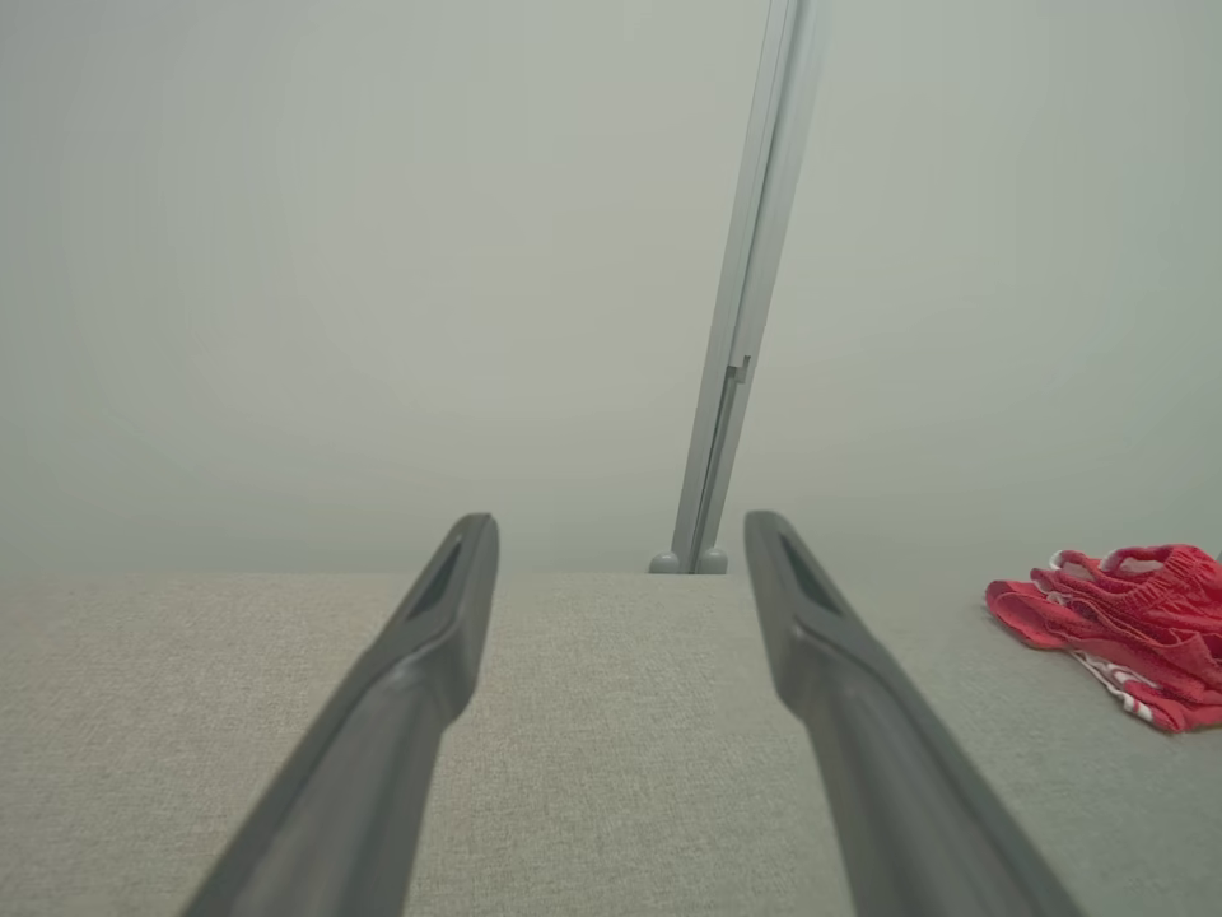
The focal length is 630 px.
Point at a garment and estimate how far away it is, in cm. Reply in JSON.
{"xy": [1220, 645], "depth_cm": 38.3}
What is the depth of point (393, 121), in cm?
54.4
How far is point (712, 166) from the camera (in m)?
0.64
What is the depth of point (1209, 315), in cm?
86.4
